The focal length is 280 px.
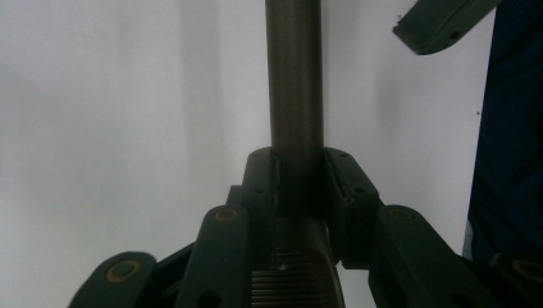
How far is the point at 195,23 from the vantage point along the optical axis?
0.534ft

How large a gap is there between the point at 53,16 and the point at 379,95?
19.8 cm

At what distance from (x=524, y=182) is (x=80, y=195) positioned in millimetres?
370

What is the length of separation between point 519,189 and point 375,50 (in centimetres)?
22.1

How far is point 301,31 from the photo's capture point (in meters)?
0.075

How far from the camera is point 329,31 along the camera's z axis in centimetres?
16.7

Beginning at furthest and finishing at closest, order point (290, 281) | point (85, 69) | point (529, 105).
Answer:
point (529, 105) → point (85, 69) → point (290, 281)

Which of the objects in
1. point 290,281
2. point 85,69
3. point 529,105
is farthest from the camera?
point 529,105

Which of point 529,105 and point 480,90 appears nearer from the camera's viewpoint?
point 480,90

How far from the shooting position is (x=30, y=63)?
160 mm

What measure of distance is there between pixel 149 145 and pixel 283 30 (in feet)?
0.408

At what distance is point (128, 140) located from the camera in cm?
16.7

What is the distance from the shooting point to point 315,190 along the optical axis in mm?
82

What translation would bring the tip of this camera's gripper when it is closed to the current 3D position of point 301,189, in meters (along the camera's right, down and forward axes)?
(-0.002, 0.004, -0.032)

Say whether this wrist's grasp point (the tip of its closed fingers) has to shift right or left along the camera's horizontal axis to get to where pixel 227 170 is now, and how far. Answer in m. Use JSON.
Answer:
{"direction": "left", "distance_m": 0.037}

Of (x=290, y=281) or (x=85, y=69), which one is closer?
(x=290, y=281)

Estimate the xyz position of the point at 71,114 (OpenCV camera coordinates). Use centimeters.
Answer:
(-11.9, -2.3, 16.4)

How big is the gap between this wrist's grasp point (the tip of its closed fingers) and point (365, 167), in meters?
0.081

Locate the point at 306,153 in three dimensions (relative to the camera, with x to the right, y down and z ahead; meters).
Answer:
(0.010, 0.000, 0.079)

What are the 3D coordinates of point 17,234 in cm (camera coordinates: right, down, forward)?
(-15.6, 5.0, 16.9)

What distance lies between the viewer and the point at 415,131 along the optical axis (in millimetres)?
175

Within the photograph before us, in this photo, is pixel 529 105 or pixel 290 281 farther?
pixel 529 105

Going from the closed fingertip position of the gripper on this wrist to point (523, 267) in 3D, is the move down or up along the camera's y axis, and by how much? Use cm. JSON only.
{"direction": "down", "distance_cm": 1.7}

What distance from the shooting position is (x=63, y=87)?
0.163 metres

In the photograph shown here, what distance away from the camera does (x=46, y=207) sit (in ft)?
0.554

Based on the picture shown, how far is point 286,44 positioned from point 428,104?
0.451ft

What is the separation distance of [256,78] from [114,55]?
0.085 m
